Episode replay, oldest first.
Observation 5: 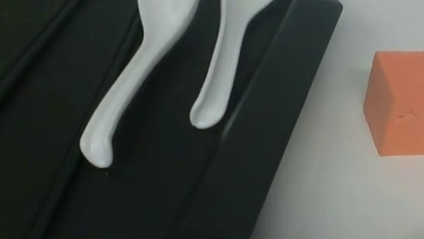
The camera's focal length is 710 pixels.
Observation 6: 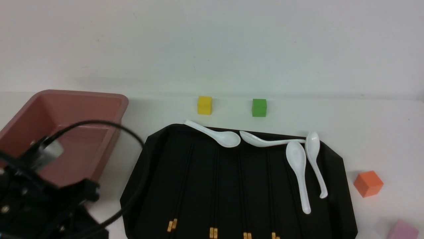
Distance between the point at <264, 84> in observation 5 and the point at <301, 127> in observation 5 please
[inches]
1.4 inches
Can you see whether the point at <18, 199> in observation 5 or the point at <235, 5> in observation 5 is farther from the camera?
the point at <235, 5> in observation 5
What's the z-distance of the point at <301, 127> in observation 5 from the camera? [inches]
13.6 inches
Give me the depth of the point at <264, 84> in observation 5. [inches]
12.8 inches
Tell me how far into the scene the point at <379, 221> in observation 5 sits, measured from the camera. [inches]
11.7 inches
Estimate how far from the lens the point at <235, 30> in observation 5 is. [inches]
14.3 inches
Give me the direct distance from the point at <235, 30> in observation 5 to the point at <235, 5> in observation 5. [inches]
0.8 inches
